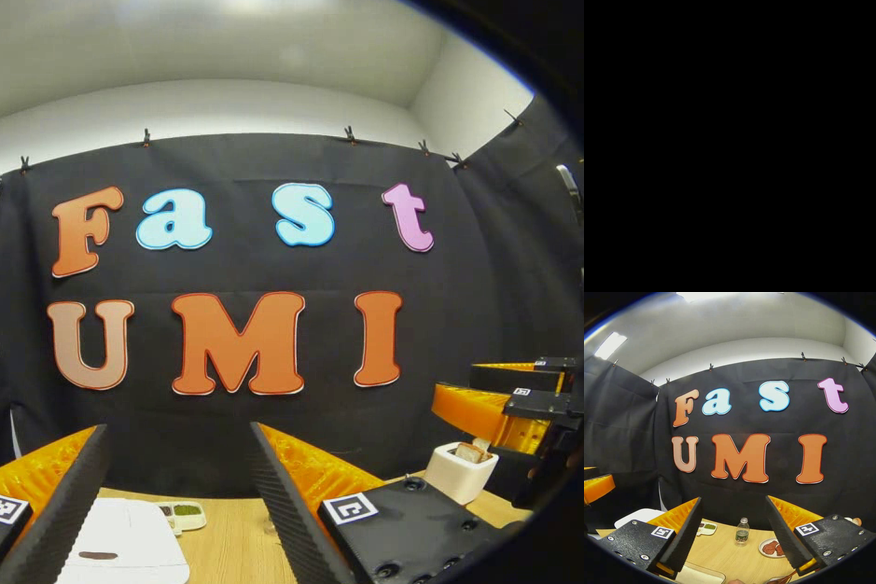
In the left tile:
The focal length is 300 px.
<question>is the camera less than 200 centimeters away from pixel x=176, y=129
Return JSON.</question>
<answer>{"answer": true}</answer>
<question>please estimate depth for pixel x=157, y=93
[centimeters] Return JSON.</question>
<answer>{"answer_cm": 109.9}</answer>
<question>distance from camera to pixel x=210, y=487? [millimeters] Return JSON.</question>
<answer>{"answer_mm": 678}</answer>
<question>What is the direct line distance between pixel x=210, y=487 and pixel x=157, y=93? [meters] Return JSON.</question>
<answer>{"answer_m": 1.907}</answer>
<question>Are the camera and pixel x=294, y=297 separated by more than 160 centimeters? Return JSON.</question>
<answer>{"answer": false}</answer>
